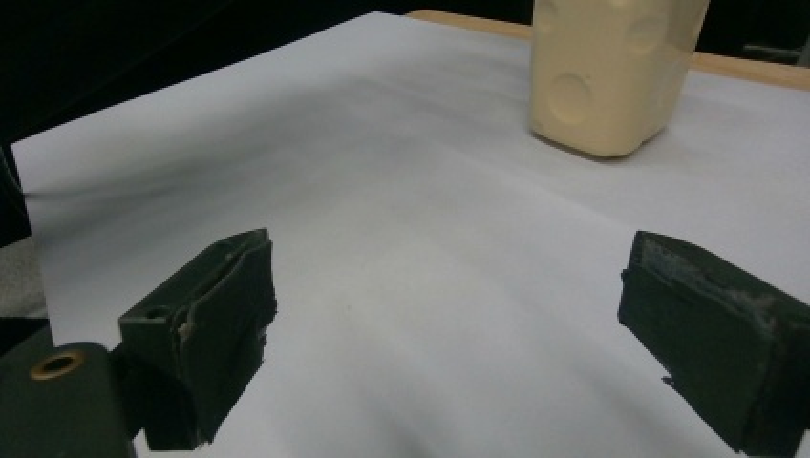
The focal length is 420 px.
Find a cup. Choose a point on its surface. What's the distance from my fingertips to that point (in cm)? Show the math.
Where the fingertips would meet: at (436, 260), depth ≈ 11.2 cm
Cup: at (612, 77), depth ≈ 24.0 cm
Ahead = object depth - fingertip depth = 24.0 - 11.2 = 12.8 cm
Right of the fingertips ≈ 11.3 cm
Down from the fingertips ≈ -9.7 cm
Straight-line distance = sqrt(ahead^2 + right^2 + down^2) = sqrt(12.8^2 + 11.3^2 + (-9.7)^2) = 19.6 cm
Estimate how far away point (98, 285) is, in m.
0.262
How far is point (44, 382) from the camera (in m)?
0.056
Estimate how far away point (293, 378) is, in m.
0.194
